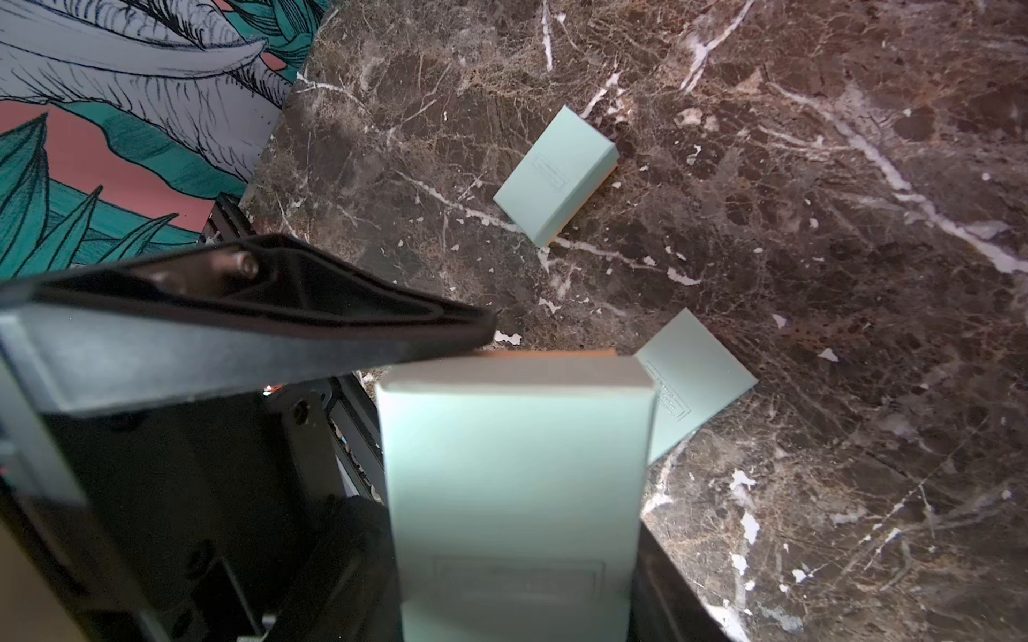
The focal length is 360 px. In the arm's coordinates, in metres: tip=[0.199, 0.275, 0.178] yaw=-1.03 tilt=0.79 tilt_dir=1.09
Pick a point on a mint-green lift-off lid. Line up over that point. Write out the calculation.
Mint-green lift-off lid: at (701, 377)
Where the gripper would land: (511, 535)
Error right in the image ≈ 0.048 m
Error up in the image ≈ 0.046 m
Image right, in the arm's axes = (cos(yaw), sin(yaw)) = (cos(-1.03), sin(-1.03)) = (0.515, -0.857)
Image up, in the arm's axes = (-sin(yaw), cos(yaw)) = (0.857, 0.515)
Move = error right * image right + error up * image up = 0.048 * (0.515, -0.857) + 0.046 * (0.857, 0.515) = (0.064, -0.017) m
Target = tip + move = (0.199, 0.275) + (0.064, -0.017) = (0.263, 0.258) m
Distance to move = sqrt(0.064^2 + (-0.017)^2) = 0.066 m
Already lined up (within 0.02 m)? 0.066 >= 0.02, so no
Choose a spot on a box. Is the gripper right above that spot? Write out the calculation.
Box: at (569, 161)
Where the gripper would land: (511, 535)
Error right in the image ≈ -0.023 m, ignoring height (the point only appears right of the landing spot because of the viewpoint)
Error up in the image ≈ 0.187 m
Image right, in the arm's axes = (cos(yaw), sin(yaw)) = (cos(-1.03), sin(-1.03)) = (0.515, -0.857)
Image up, in the arm's axes = (-sin(yaw), cos(yaw)) = (0.857, 0.515)
Move = error right * image right + error up * image up = -0.023 * (0.515, -0.857) + 0.187 * (0.857, 0.515) = (0.148, 0.116) m
Target = tip + move = (0.199, 0.275) + (0.148, 0.116) = (0.347, 0.391) m
Distance to move = sqrt(0.148^2 + 0.116^2) = 0.188 m
Lined up (within 0.02 m)? 0.188 >= 0.02, so no
